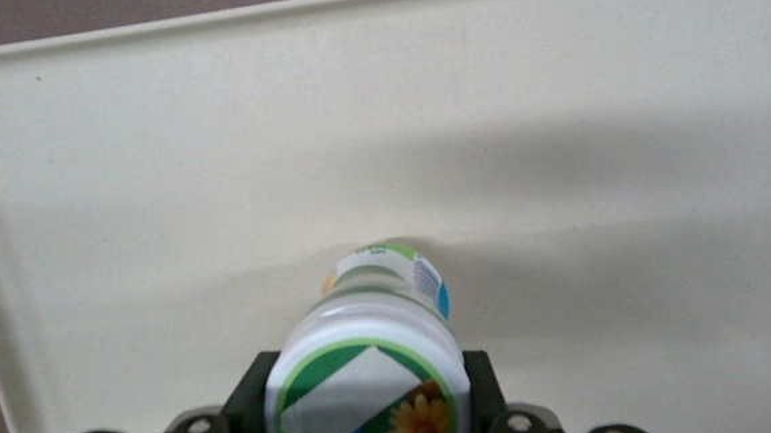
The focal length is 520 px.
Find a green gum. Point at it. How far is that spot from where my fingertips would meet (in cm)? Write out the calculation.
Where the fingertips would meet: at (374, 369), depth ≈ 15.5 cm
Green gum: at (368, 405), depth ≈ 12.4 cm
Forward = object depth - fingertip depth = 12.4 - 15.5 = -3.1 cm
Right of the fingertips ≈ 0.0 cm
Down from the fingertips ≈ -0.2 cm
Total distance = √(forward² + right² + down²) = √((-3.1)² + 0.0² + (-0.2)²) = 3.1 cm
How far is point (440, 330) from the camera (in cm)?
13.1
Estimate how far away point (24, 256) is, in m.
0.234
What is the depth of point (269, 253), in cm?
22.9
